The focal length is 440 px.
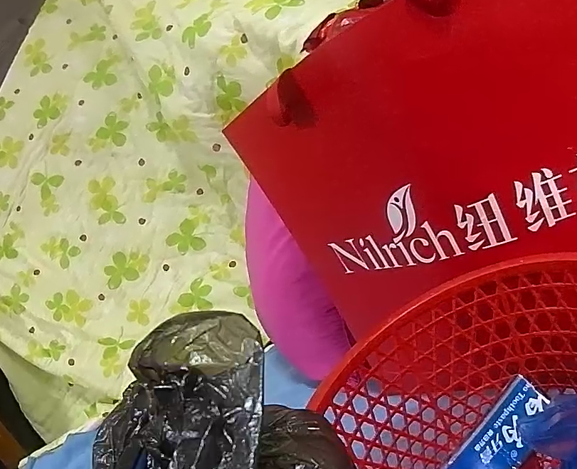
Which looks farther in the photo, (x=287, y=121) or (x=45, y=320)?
(x=45, y=320)

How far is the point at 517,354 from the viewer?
27.6 cm

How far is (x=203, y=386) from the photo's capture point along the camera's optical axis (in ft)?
0.297

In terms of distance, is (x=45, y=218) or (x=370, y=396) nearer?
(x=370, y=396)

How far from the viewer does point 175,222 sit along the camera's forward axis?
113.0cm

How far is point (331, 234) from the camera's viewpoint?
0.373 m

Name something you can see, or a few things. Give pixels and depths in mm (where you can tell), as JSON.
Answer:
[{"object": "red mesh basket", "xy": [543, 308]}, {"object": "crumpled black plastic bag", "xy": [223, 466], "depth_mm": 79}]

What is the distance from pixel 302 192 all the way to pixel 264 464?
29.2cm

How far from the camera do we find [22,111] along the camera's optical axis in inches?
44.42

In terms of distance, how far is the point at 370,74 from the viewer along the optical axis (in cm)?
26.1

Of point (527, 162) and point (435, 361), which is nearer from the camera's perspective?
point (527, 162)

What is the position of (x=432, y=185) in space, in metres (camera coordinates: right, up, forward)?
(0.095, 0.036, 0.279)

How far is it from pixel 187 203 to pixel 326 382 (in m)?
0.932

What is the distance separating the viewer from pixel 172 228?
1.130 meters

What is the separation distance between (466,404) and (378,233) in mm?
145

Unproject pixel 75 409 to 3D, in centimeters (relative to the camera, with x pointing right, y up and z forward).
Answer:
(-62.4, -49.4, 109.1)

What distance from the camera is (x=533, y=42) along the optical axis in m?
0.209

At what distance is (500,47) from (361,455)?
26.6 centimetres
